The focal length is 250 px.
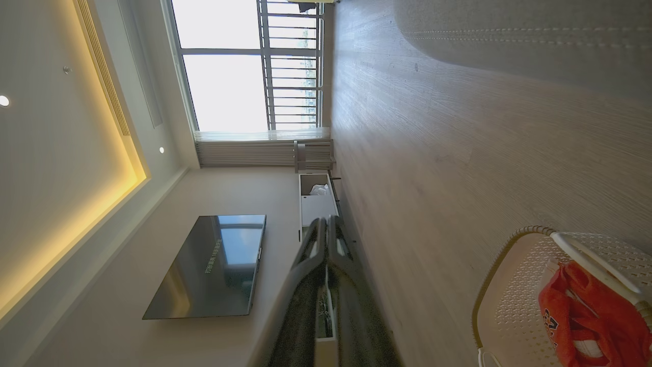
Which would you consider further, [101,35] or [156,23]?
[156,23]

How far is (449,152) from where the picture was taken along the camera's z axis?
804mm

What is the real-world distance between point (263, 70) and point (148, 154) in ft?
5.841

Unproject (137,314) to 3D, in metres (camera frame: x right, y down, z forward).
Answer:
(-1.367, 0.965, 1.787)

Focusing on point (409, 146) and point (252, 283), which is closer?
point (409, 146)

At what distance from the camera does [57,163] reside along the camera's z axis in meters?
2.143

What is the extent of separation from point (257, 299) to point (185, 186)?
2.105m

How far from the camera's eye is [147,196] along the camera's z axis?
10.090 ft

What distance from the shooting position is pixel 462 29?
20.6 centimetres

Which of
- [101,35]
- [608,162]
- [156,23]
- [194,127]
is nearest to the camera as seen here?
[608,162]

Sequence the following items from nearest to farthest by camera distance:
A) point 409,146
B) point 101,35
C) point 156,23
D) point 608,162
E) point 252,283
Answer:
point 608,162
point 409,146
point 252,283
point 101,35
point 156,23

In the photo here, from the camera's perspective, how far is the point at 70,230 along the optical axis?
2246 mm

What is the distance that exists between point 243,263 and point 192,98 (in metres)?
2.521

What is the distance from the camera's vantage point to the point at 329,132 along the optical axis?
340.5cm

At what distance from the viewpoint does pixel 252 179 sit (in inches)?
130.77

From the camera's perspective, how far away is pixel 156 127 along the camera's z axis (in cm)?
324.0

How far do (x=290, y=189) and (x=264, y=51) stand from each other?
176.3cm

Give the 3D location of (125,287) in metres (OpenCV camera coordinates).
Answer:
(-1.627, 0.855, 2.000)

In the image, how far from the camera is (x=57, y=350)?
1.582m

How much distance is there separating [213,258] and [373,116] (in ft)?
5.575

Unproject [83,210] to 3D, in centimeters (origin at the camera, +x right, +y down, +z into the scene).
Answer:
(-237.1, 27.6, 240.0)

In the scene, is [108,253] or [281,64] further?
[281,64]

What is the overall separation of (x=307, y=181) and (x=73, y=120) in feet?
7.571
